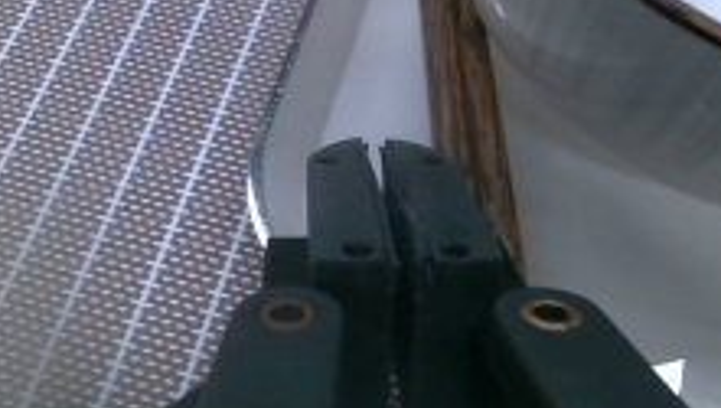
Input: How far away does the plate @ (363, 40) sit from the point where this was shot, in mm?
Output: 149
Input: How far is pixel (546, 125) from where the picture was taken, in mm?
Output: 144
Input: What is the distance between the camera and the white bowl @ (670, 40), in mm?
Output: 77
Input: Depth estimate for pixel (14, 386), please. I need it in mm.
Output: 122
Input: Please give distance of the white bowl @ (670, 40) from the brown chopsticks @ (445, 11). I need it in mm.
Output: 77
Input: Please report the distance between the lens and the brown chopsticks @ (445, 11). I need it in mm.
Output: 149
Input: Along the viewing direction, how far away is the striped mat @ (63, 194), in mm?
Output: 136
